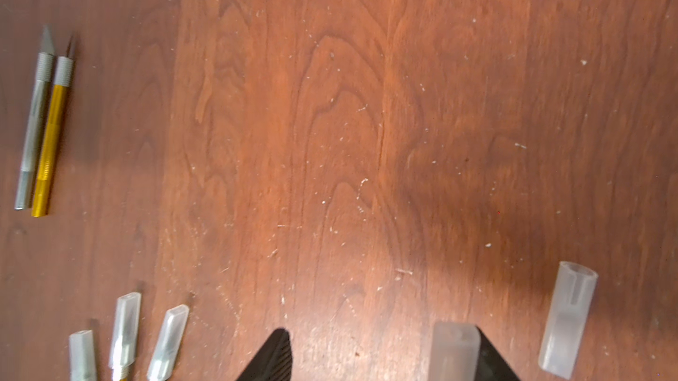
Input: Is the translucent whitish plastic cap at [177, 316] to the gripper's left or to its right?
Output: left
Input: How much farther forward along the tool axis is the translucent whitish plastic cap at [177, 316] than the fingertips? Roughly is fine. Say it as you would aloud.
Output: sixty-six millimetres
